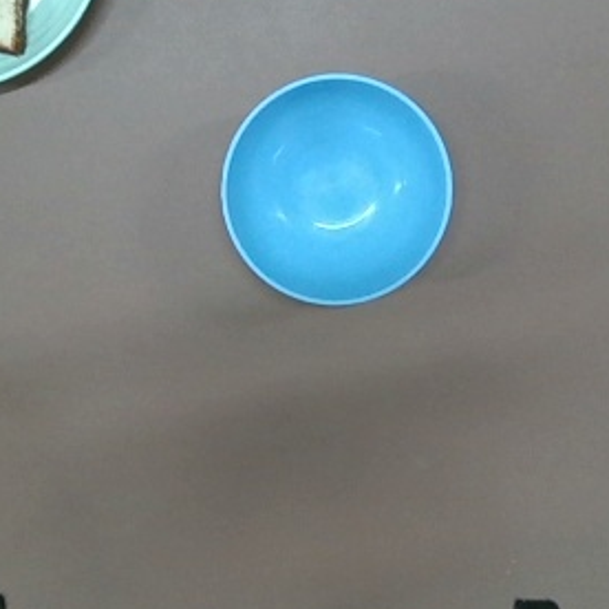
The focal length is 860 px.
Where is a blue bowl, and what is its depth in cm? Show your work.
Position in the image: (338, 175)
Edges: (223, 189), (451, 189)
Size in the image = 451 - 223 = 228 px
Physical size ~ 13.6 cm
Distance = focal length * physical size / size in the image = 860 * 13.6 / 228 = 51.3 cm
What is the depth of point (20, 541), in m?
0.600
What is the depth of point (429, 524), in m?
0.603
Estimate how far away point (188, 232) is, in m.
0.558
